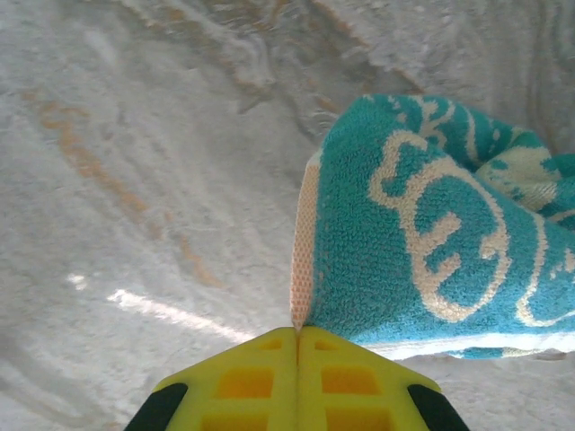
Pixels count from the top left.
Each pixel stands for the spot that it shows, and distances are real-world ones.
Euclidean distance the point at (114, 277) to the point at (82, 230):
0.027 m
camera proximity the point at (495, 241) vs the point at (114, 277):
The point at (495, 241)
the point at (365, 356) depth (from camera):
0.074 m
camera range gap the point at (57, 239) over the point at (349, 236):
0.061 m
